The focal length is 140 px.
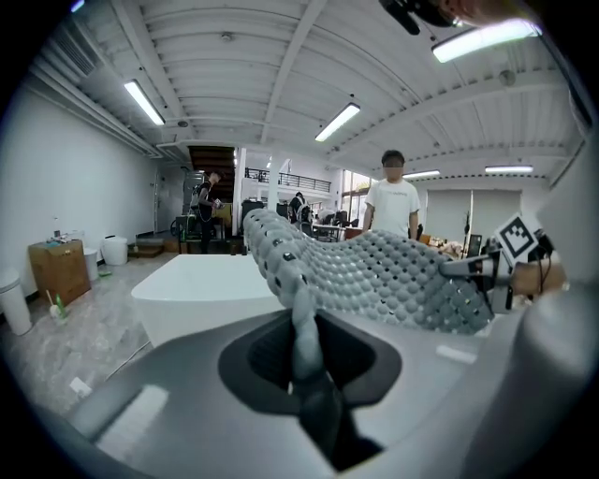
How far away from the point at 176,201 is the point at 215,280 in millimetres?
4789

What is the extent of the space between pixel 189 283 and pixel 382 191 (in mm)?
1607

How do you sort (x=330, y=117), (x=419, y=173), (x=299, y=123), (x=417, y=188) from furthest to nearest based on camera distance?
(x=417, y=188) > (x=419, y=173) > (x=299, y=123) > (x=330, y=117)

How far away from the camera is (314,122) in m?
2.266

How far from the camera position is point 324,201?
6.334m

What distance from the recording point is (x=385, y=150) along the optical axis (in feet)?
9.451

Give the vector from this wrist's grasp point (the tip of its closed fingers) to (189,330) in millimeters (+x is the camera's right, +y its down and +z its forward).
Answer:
(-536, 368, 373)

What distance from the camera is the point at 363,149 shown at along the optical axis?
10.032 feet

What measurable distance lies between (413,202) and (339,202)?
505.8 cm

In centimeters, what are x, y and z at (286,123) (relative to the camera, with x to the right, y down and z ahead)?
(-33.6, -234.0, 237.6)

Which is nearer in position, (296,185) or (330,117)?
(330,117)

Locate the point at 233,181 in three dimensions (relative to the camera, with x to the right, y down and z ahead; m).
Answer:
(-2.177, -1.807, 3.968)

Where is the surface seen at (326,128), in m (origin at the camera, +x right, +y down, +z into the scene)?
(0.383, -1.893, 2.029)

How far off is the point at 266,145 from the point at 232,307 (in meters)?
3.561

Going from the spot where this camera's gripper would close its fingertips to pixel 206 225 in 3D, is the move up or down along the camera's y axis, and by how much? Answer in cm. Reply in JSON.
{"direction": "up", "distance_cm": 30.6}

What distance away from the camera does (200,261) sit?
0.919m

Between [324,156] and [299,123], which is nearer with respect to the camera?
[299,123]

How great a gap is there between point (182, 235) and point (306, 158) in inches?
143.53

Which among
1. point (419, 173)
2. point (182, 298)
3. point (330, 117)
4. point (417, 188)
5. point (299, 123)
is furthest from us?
point (417, 188)

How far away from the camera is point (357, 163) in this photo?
153.75 inches

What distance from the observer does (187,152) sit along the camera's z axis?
9.054ft

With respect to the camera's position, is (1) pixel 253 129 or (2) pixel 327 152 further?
(2) pixel 327 152

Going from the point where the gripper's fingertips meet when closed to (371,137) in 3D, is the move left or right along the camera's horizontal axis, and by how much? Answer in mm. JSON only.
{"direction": "right", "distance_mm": 1304}

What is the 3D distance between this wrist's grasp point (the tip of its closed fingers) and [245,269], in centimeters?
87.7

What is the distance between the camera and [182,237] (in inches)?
101.75

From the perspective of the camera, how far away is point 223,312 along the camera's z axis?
1.752ft

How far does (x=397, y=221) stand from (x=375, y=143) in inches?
105.69
